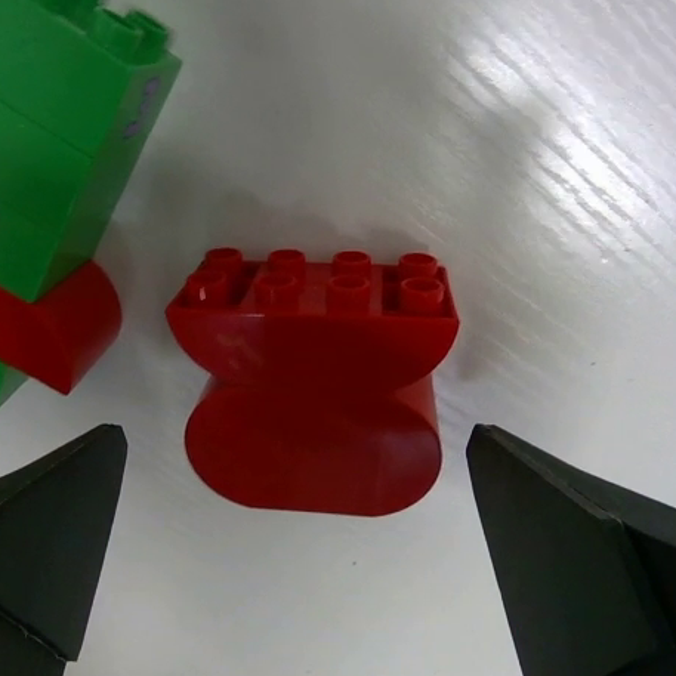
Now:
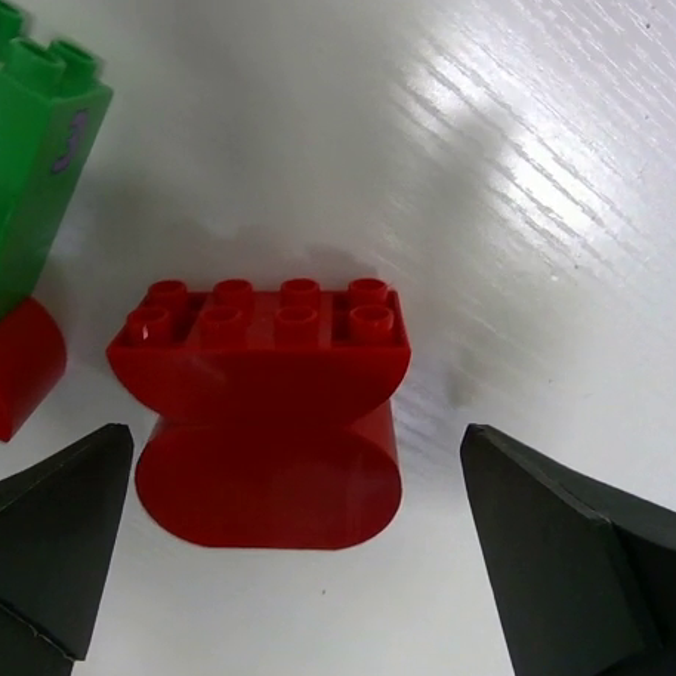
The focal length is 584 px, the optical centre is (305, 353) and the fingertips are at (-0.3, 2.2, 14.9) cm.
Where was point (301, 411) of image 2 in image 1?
[348, 377]
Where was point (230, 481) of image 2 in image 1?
[275, 443]
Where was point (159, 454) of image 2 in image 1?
[209, 413]
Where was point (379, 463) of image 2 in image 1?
[420, 433]
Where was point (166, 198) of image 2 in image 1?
[225, 170]
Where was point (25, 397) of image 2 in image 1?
[85, 353]
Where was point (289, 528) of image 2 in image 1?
[329, 492]
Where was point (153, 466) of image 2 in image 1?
[203, 425]
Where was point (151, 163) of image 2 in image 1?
[213, 135]
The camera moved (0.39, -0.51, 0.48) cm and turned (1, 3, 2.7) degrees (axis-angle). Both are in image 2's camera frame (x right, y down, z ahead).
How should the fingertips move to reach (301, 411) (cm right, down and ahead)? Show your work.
In image 1: (348, 377)
Lens distortion: small
With the camera's turn undone = (348, 377) rotated by (-1, -3, -2.7) degrees = (319, 386)
Disparity in y = 386 - 411 = -25 px
Pixels from centre = 386 - 353 = 33 px
Depth = (focal length × move down - pixels from centre × move ahead) / disparity = (584 × (-0.51) - 33 × 0.48) / (-25) = (-297.84 - 15.84) / (-25) = -313.68 / (-25) = 12.5 cm
Right of the camera = (x - centre x) × depth / focal length = (301 - 305) × 12.5 / 584 = -0.1 cm
Down from the camera = (y - centre y) × depth / focal length = (411 - 353) × 12.5 / 584 = 1.2 cm
From the fingertips = (right, down, depth) - fingertips = (-0.1, 1.2, 12.5) - (-0.3, 2.2, 14.9) = (0.2, -1.0, -2.4) cm
If I closed now, would that point be between the fingertips? no
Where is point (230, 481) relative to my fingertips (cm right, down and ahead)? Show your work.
In image 1: (275, 443)
Lens distortion: small
With the camera's turn undone = (275, 443) rotated by (-1, -3, -2.7) degrees = (249, 456)
Disparity in y = 456 - 481 = -25 px
Pixels from centre = 456 - 353 = 103 px
Depth = (focal length × move down - pixels from centre × move ahead) / disparity = (584 × (-0.51) - 103 × 0.48) / (-25) = (-297.84 - 49.44) / (-25) = -347.28 / (-25) = 13.9 cm
Right of the camera = (x - centre x) × depth / focal length = (230 - 305) × 13.9 / 584 = -1.8 cm
Down from the camera = (y - centre y) × depth / focal length = (481 - 353) × 13.9 / 584 = 3.0 cm
From the fingertips = (right, down, depth) - fingertips = (-1.8, 3.0, 13.9) - (-0.3, 2.2, 14.9) = (-1.5, 0.8, -1.0) cm
If I closed now, would that point be between the fingertips? yes
